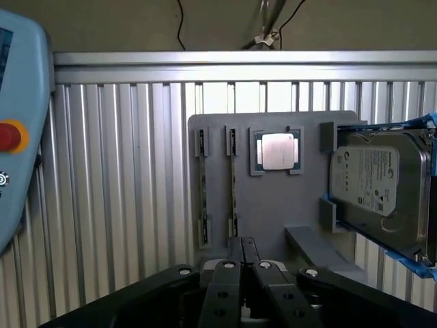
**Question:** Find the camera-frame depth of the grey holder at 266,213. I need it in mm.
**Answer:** 335 mm

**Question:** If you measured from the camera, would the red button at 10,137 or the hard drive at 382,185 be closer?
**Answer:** The hard drive

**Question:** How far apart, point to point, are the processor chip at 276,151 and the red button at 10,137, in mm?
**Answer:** 285 mm

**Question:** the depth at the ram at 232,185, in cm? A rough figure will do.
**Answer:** 33 cm

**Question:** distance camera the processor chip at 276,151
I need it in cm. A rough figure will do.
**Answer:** 32 cm

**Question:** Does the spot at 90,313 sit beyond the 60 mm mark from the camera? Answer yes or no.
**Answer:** Yes

